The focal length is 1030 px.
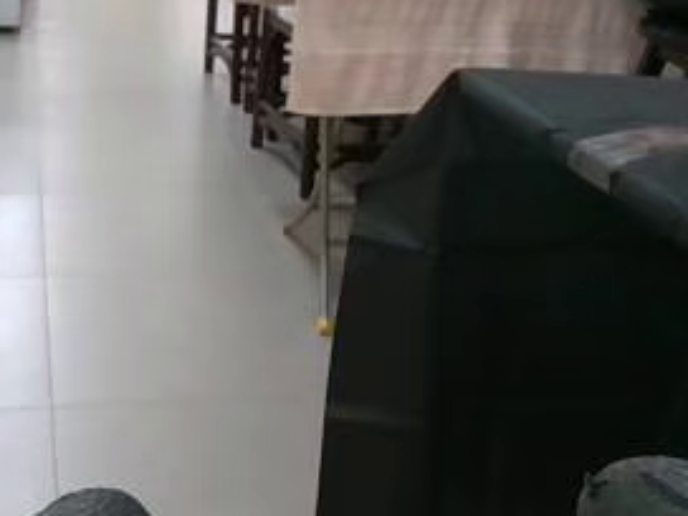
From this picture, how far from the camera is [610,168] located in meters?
0.70

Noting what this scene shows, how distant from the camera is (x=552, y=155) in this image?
30.07 inches

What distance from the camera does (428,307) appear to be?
946 mm

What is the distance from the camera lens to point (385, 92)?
1.58 m

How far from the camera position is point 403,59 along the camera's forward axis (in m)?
1.57

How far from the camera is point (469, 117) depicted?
88.1 centimetres

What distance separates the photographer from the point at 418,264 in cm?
93.9

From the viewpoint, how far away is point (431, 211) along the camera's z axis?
3.018 feet
